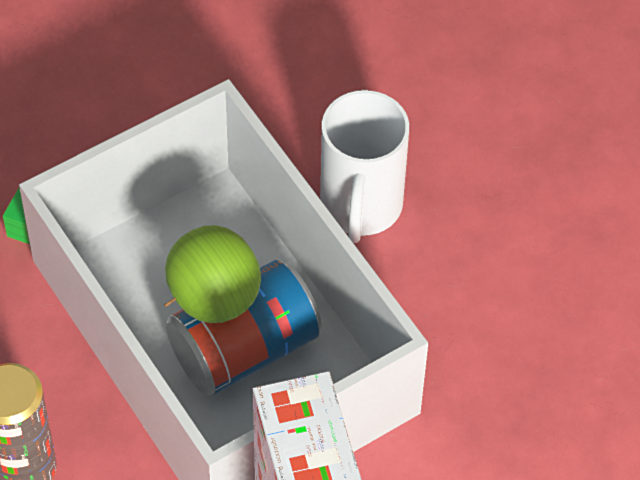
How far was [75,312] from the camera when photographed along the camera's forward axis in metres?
1.86

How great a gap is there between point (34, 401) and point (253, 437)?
169mm

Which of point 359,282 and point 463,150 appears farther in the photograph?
point 463,150

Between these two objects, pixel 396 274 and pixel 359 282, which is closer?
pixel 359 282

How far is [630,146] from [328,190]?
0.940 feet

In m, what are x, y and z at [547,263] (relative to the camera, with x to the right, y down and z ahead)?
(0.197, 0.020, 1.920)

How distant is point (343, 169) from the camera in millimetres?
1854

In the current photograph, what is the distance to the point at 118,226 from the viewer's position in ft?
6.33

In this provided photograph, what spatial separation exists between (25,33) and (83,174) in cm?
25.6

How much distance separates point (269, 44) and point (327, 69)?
0.197ft

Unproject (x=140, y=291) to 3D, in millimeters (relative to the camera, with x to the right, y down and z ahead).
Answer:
(-153, 44, 1896)

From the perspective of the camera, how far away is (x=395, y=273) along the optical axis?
1.91 metres

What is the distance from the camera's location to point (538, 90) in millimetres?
2017

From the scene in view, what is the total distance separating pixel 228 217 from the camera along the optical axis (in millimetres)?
1937

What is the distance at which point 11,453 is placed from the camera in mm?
1728

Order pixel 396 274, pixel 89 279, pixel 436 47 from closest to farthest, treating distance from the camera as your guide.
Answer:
pixel 89 279, pixel 396 274, pixel 436 47

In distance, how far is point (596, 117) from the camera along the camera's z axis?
200.2 cm
